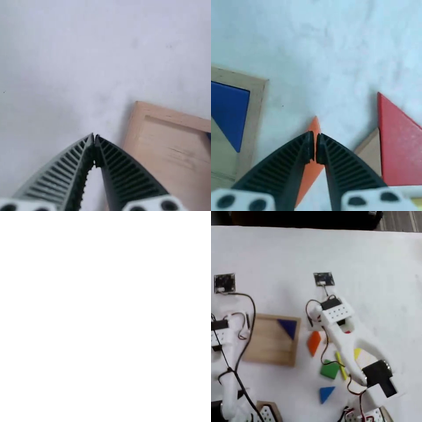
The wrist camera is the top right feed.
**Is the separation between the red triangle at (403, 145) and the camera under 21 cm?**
Yes

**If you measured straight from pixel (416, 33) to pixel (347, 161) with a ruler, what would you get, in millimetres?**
Close to 85 mm.

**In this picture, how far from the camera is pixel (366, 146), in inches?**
Approximately 5.2 in.

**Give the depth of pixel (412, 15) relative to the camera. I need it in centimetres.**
About 11.4 cm.

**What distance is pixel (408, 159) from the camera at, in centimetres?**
Close to 13.2 cm.

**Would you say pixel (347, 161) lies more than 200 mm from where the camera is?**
No

